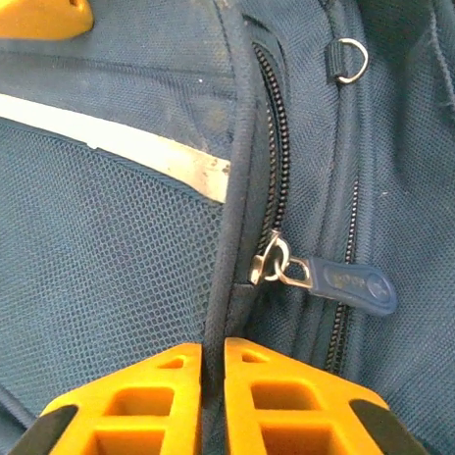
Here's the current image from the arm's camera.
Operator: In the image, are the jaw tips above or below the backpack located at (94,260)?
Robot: Below
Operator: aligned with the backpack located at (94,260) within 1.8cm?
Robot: No
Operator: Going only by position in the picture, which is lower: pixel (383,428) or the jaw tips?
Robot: Pixel (383,428)
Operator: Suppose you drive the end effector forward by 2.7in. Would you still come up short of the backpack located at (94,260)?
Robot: No
